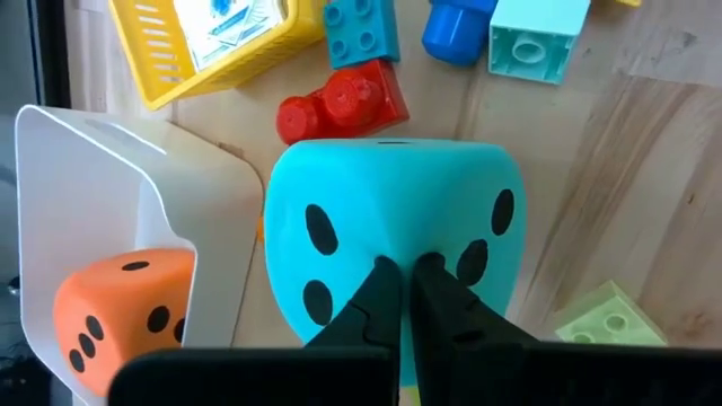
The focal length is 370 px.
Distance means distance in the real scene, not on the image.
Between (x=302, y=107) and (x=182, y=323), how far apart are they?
0.171m

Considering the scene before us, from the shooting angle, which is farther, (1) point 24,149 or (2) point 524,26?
(1) point 24,149

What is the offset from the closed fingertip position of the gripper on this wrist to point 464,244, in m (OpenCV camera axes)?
(0.022, -0.007, 0.006)

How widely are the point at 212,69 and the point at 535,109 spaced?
0.511 ft

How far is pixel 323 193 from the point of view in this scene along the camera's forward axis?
4.57 inches

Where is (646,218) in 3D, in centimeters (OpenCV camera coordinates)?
(12.5, 0.5, 16.0)

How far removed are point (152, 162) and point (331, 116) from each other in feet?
0.319

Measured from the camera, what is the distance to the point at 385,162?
0.104m

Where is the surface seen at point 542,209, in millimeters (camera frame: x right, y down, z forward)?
(87, 1, 178)

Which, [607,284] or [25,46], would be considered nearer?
[607,284]

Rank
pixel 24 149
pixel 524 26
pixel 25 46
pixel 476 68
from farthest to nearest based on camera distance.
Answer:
pixel 25 46
pixel 24 149
pixel 476 68
pixel 524 26

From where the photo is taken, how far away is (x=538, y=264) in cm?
18.4

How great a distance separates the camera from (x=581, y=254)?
0.572 feet

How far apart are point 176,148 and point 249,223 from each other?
6.5 cm

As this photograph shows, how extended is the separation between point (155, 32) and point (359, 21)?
0.124 m

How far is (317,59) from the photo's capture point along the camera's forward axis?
214 mm

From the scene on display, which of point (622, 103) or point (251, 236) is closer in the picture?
point (622, 103)

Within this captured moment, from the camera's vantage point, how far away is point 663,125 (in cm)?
15.1

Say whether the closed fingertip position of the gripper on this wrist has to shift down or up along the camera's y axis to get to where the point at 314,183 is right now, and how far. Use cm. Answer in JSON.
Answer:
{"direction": "up", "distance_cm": 2.7}

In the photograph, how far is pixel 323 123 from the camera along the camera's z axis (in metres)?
0.183

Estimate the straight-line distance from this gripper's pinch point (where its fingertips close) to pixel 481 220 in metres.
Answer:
0.034

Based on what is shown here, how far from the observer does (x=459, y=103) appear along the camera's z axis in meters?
0.185

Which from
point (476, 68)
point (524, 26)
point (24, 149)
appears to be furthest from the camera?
point (24, 149)

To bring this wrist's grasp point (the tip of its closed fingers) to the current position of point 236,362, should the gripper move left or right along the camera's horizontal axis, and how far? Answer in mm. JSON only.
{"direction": "left", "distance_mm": 22}

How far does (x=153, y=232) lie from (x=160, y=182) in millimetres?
155

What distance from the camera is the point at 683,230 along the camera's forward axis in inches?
6.11

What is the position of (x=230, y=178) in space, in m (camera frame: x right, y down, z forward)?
(-0.083, -0.017, 0.227)
